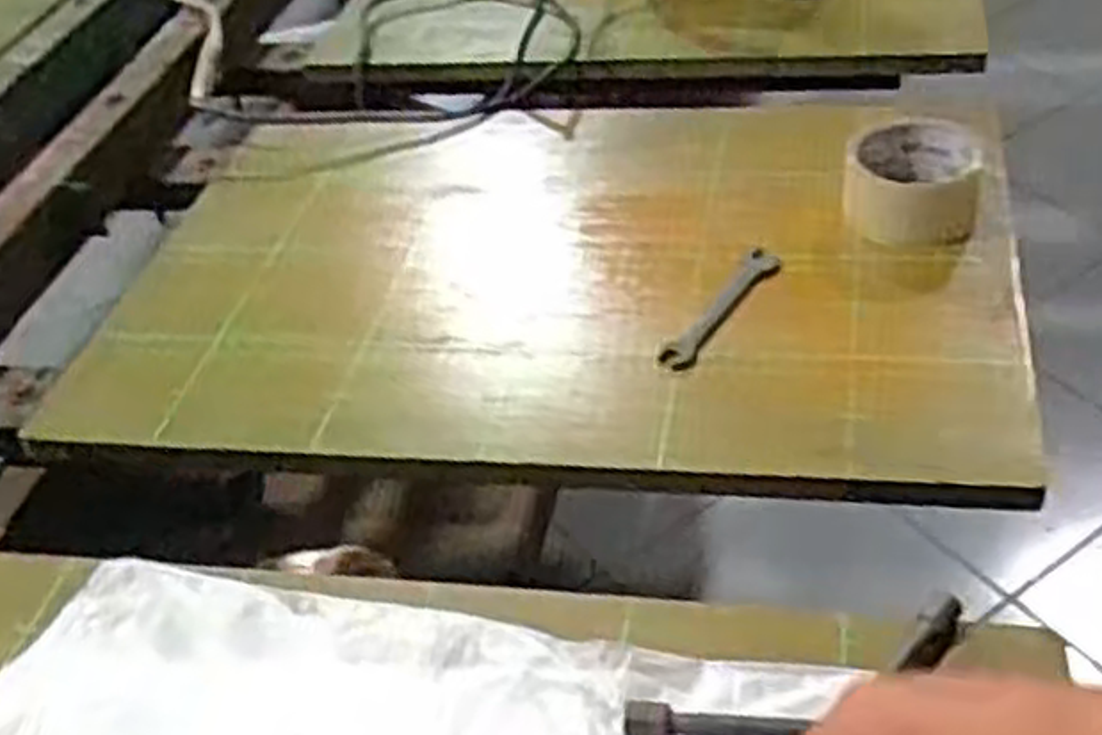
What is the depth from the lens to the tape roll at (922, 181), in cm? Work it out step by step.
Edge pixels: (842, 180), (982, 180)
True span across the view ≈ 9.2 cm
Apparent span = 982 − 842 = 140 px
Focal length ≈ 1250 px
Distance = focal length × true span / apparent span = 1250 × 9.2 / 140 = 82.1 cm
